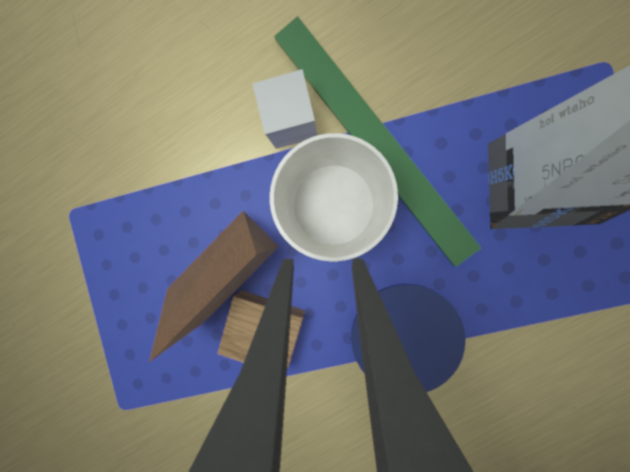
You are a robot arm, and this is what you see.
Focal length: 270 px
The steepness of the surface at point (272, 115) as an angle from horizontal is 0 deg.
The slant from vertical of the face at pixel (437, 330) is 90 deg.
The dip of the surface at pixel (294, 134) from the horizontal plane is 90 deg.
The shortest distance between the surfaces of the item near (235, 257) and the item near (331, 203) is 2 centimetres.
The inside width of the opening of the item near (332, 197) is 8 centimetres.
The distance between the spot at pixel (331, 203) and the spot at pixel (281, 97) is 10 centimetres.
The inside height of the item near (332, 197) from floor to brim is 6 centimetres.
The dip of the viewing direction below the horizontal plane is 86 deg.
